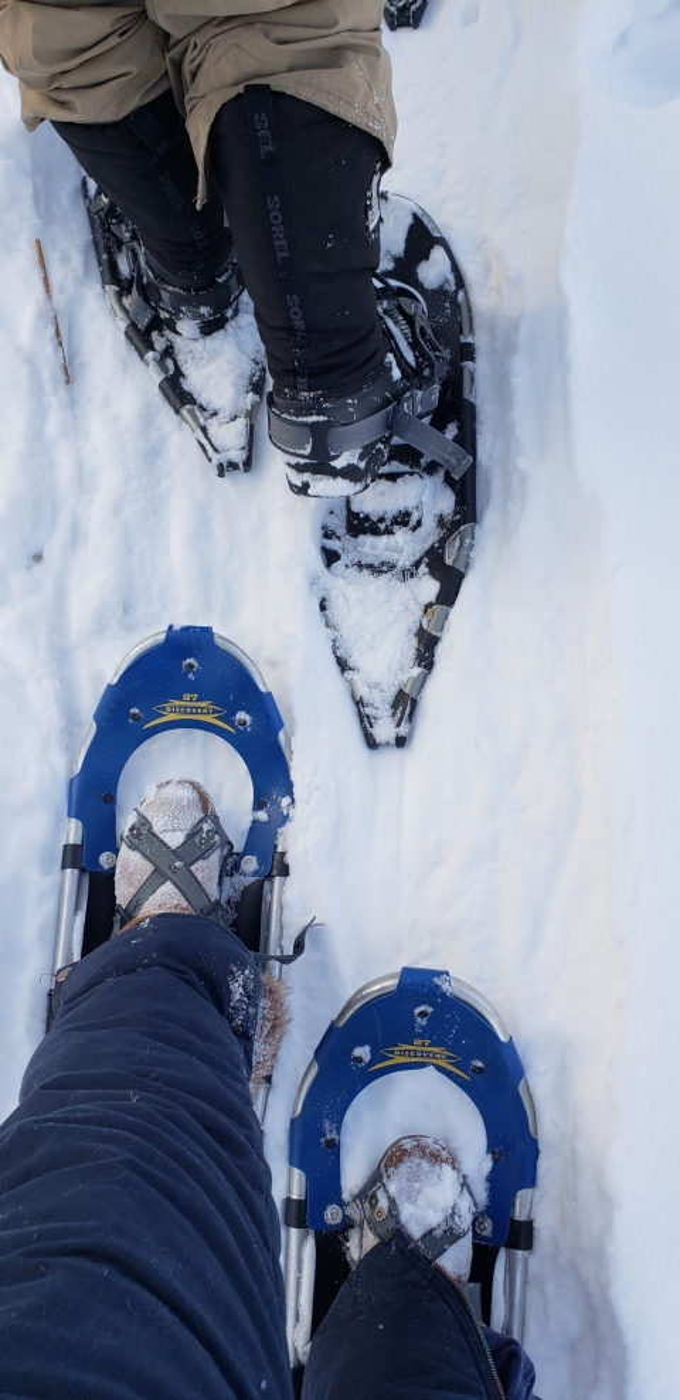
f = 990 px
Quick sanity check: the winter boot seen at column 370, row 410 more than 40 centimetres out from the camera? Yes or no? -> Yes.
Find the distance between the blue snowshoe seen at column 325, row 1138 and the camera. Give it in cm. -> About 95.3 centimetres.
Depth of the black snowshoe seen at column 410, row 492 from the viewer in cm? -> About 106.3 centimetres.
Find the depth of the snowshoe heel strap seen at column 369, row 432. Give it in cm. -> About 91.5 centimetres.
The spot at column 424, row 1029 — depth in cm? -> About 95.1 centimetres.
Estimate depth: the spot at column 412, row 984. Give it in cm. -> About 93.3 centimetres.
